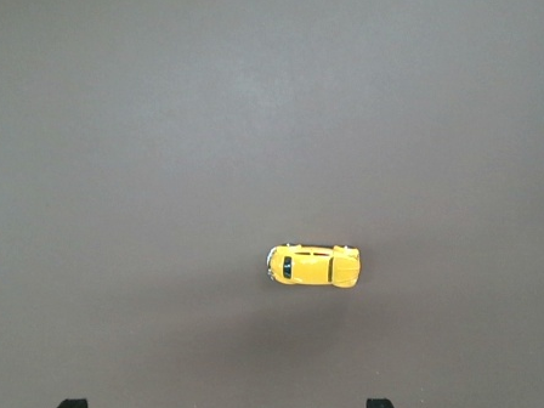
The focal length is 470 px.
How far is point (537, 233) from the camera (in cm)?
56.9
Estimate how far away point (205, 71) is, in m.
0.55
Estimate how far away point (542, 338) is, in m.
0.59
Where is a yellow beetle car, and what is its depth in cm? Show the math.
Pixel: (294, 262)
Endpoints: (267, 264), (359, 267)
Size in pixels = √((359 − 267)² + (267 − 264)²) = 92 px
True size ≈ 10.9 cm
Distance from the camera = focal length × true size ÷ size in pixels = 470 × 10.9 ÷ 92 = 55.7 cm
